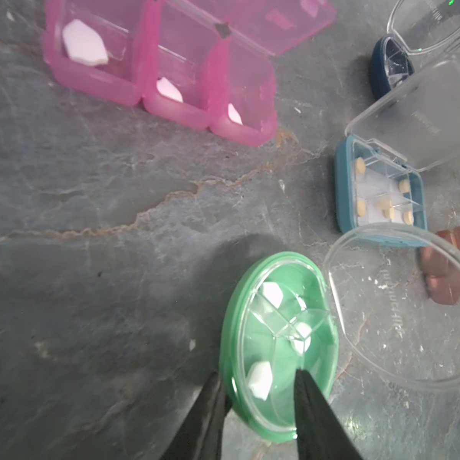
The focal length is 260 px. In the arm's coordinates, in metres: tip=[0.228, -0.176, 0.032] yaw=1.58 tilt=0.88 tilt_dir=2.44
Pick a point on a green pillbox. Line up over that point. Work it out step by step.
Green pillbox: pixel (241, 314)
Spot straight below the gripper: (249, 374)
Gap right in the picture ~ -0.003 m
Gap up in the picture ~ 0.021 m
Picture right, in the arm's axes = (cos(yaw), sin(yaw)) = (cos(1.58), sin(1.58)) = (-0.009, 1.000)
Picture up, in the arm's axes = (-sin(yaw), cos(yaw)) = (-1.000, -0.009)
Move = gap right * picture right + gap up * picture up = -0.003 * (-0.009, 1.000) + 0.021 * (-1.000, -0.009) = (-0.021, -0.003) m
New position = tip + move = (0.228, -0.176) + (-0.021, -0.003) = (0.207, -0.179) m
Length of the move = sqrt((-0.021)**2 + (-0.003)**2) = 0.021 m
Lined up already (within 0.02 m)? 0.021 >= 0.02, so no
